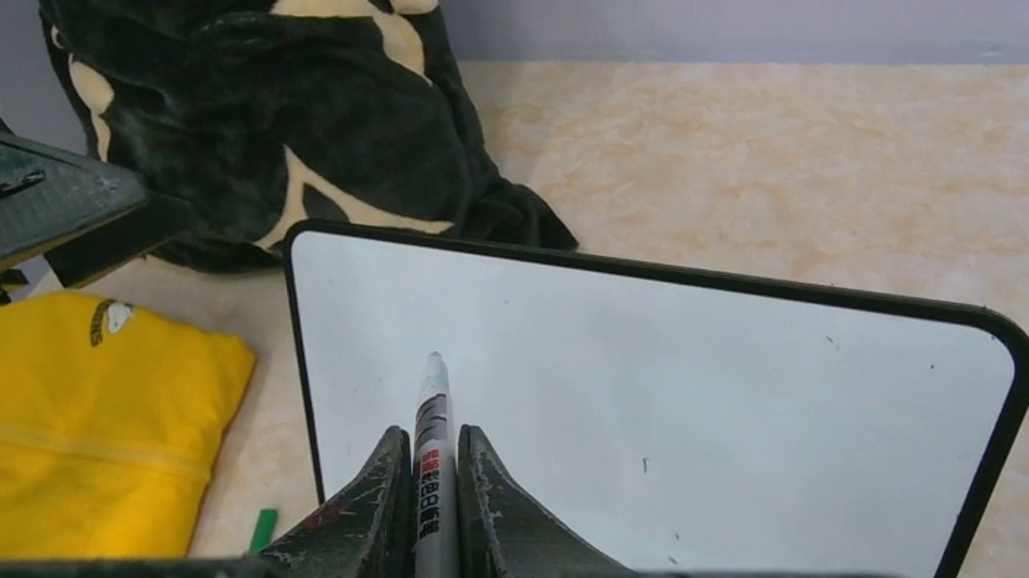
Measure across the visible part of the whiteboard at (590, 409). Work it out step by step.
Real span ≈ 29.6 cm
Opposite edges: (302, 371), (1001, 464)
Apparent span = √((1001 - 302)² + (464 - 371)²) = 705 px
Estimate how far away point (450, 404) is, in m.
0.173
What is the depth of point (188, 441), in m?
0.463
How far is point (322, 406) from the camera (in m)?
0.350
